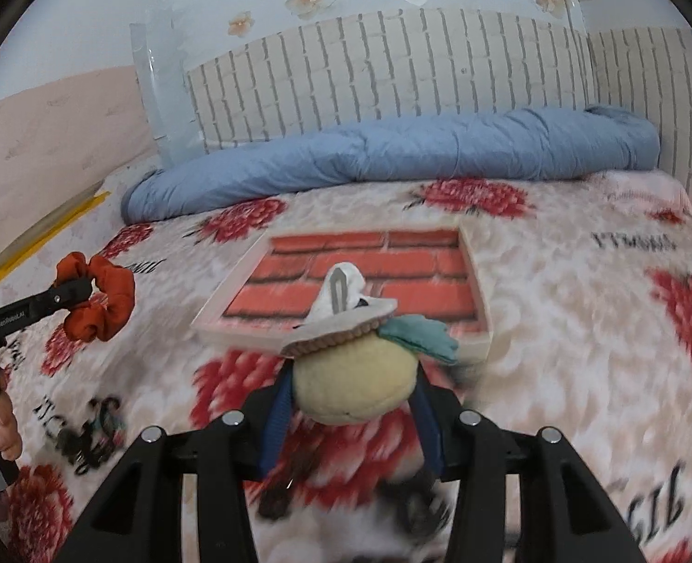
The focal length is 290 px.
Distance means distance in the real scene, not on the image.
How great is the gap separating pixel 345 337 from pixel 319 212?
0.551 meters

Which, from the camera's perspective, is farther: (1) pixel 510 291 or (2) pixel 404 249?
(2) pixel 404 249

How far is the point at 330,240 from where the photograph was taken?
47.4 cm

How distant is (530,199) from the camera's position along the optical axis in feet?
1.735

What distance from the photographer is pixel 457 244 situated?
0.417 meters

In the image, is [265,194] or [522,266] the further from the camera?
[265,194]

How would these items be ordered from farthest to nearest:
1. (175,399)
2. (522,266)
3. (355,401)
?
(522,266), (175,399), (355,401)

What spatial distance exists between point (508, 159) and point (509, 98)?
539 mm

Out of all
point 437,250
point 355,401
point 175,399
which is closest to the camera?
point 355,401

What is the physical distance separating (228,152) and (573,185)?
1.149 meters

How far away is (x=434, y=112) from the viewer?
3.126ft

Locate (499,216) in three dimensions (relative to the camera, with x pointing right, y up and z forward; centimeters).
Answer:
(28.4, 12.3, 46.8)

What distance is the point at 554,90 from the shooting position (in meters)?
0.749

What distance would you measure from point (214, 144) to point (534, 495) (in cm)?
147.4

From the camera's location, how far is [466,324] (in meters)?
0.287

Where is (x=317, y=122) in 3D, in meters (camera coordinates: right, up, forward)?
(-0.119, 0.659, 1.050)

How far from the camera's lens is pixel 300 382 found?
0.323ft

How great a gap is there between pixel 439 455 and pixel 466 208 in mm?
534

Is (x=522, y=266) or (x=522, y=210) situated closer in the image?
(x=522, y=266)

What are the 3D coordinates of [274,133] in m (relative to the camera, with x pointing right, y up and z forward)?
(-0.312, 0.641, 1.098)

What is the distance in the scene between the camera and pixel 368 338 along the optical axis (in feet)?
0.324

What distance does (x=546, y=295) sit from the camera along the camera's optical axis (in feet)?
0.931

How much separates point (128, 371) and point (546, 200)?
2.774 feet
